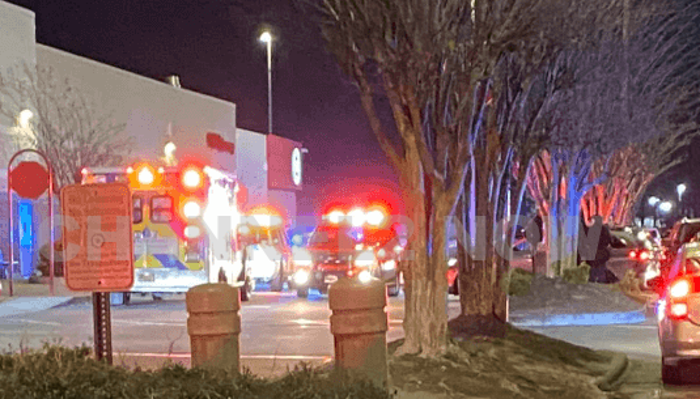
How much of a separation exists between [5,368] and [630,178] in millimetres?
44053

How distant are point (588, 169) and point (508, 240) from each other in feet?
56.5

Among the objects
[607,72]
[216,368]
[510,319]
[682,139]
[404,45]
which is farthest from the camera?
[682,139]

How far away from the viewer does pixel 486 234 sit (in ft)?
53.5

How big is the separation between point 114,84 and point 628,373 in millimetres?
36115

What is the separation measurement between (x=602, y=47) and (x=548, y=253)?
5.69 metres

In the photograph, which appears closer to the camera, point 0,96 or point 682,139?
point 0,96

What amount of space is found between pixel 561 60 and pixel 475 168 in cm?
443

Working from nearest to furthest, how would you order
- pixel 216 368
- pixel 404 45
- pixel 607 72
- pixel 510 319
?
1. pixel 216 368
2. pixel 404 45
3. pixel 510 319
4. pixel 607 72

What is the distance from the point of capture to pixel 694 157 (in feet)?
249

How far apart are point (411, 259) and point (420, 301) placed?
1.45ft

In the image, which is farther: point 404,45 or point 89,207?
point 404,45

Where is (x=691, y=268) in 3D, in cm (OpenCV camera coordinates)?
(375, 76, 1447)

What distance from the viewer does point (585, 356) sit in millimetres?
16065

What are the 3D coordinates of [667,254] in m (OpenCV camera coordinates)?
(6.88, 1.19, 28.50)

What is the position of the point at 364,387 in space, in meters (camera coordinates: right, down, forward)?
(0.08, 1.07, 7.39)

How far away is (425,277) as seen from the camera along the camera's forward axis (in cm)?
1332

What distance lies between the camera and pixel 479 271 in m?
16.1

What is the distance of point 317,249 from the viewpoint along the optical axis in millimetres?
28987

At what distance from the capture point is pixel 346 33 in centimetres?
1297

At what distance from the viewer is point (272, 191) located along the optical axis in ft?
230

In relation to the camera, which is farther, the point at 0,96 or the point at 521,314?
the point at 0,96

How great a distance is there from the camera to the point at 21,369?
7689 millimetres
